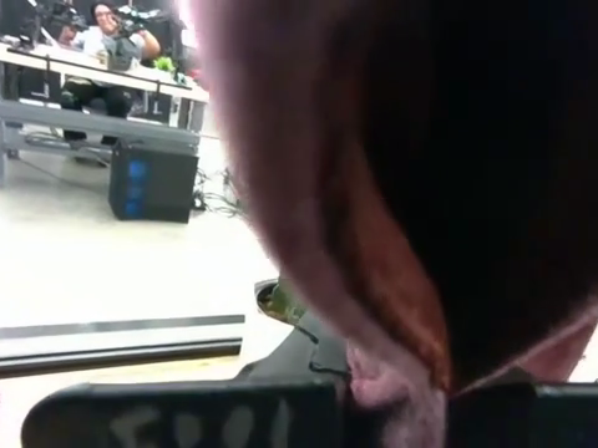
Prompt: need distance the spot at pixel (125,161) to the spot at pixel (213,359)
I need it in cm.
Response: 238.8 cm

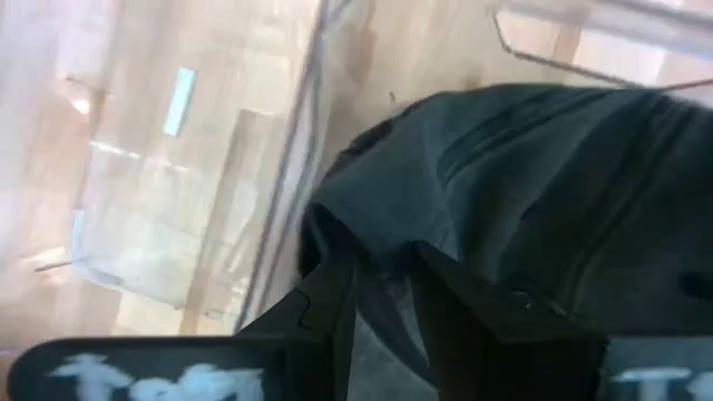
Prompt: need distance the spot at pixel (20,225) to the spot at pixel (410,104)
I need it in cm.
Response: 26.5 cm

